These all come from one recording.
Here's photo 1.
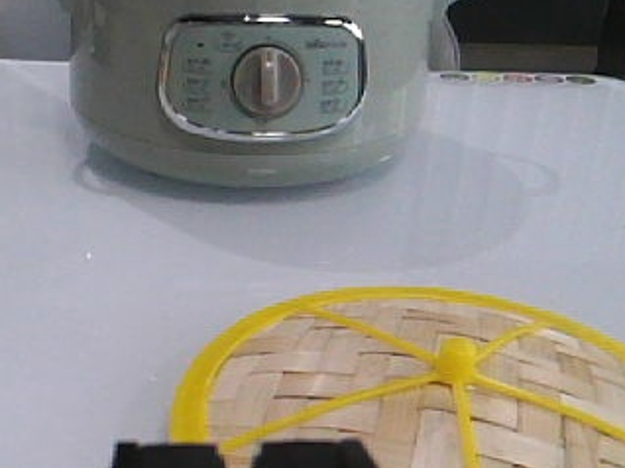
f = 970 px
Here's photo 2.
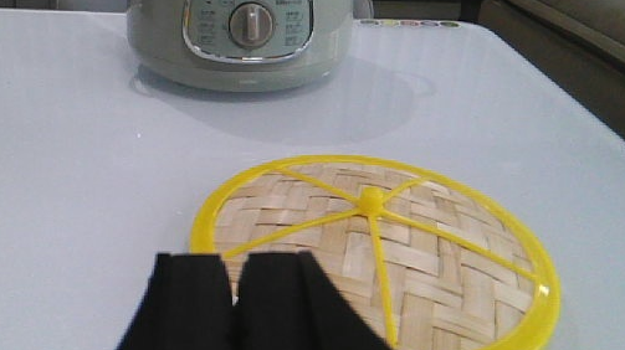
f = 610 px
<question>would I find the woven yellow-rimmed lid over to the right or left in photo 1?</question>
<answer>right</answer>
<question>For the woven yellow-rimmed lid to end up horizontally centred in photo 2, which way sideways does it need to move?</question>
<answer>left</answer>
